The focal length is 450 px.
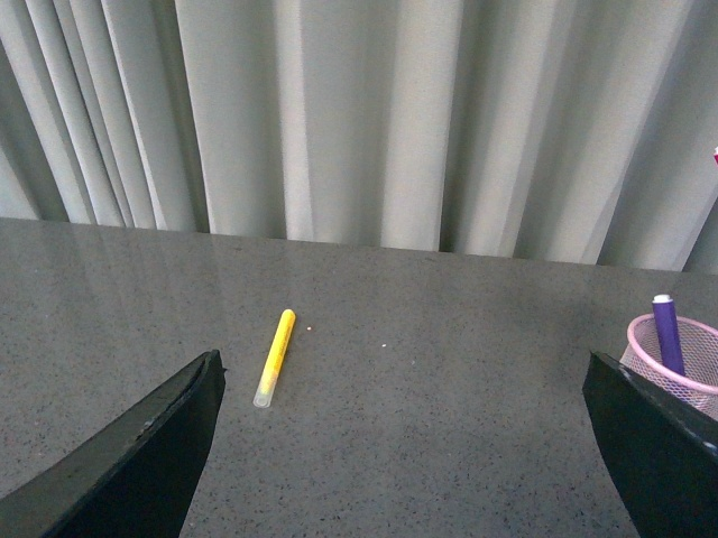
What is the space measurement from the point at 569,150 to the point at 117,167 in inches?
25.02

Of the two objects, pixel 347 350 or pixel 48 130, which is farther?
pixel 48 130

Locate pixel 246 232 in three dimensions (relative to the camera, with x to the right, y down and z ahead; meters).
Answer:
(-0.178, -0.068, 0.707)

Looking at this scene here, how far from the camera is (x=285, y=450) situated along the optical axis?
1.205ft

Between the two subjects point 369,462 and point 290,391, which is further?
point 290,391

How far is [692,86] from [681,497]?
646mm

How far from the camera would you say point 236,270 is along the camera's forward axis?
60.6cm

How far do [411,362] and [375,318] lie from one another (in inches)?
3.15

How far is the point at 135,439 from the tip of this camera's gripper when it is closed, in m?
0.055

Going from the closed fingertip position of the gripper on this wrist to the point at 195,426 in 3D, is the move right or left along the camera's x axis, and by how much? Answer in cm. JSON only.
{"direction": "left", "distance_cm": 4.0}

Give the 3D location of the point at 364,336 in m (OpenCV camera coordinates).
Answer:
(0.006, 0.067, 0.497)

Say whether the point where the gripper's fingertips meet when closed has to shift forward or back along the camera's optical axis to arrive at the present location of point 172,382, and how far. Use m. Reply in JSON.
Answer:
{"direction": "back", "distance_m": 0.017}

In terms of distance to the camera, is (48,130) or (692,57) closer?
(692,57)

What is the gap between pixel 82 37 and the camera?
0.525 m

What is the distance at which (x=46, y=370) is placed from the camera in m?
0.435

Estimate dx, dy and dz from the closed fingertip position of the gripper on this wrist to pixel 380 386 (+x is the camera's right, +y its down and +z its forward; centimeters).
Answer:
(1.3, 8.6, 33.3)

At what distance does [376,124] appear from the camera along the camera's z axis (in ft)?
1.990

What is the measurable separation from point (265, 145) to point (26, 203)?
0.406 m

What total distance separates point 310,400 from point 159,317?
220 millimetres

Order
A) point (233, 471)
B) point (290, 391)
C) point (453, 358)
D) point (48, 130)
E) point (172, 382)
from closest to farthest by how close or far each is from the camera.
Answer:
point (172, 382), point (233, 471), point (290, 391), point (453, 358), point (48, 130)

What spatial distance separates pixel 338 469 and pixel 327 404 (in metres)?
0.068

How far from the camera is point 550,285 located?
24.00 inches

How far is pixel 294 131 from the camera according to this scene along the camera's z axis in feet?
1.944

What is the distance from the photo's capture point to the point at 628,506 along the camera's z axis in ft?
0.282

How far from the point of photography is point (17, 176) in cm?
68.0

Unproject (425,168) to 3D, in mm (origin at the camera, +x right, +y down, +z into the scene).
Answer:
(90, -144, 603)

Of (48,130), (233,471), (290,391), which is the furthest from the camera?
(48,130)
